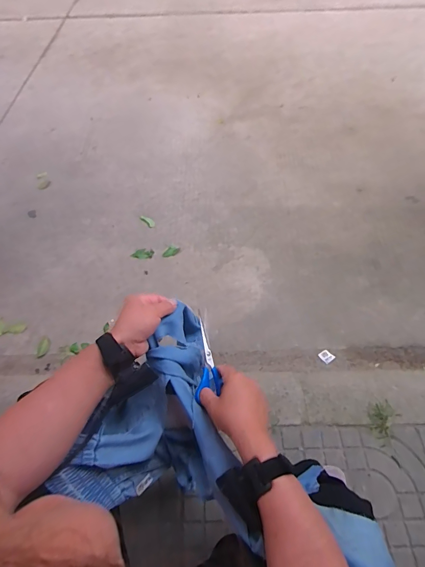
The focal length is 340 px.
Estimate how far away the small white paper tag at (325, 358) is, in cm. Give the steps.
Edges: (321, 351), (331, 362)
True span: about 4.7 cm
Apparent span = sqrt((331 - 321)^2 + (362 - 351)^2) = 15 px
Distance from the camera = focal length * true span / apparent span = 340 * 4.7 / 15 = 106.5 cm
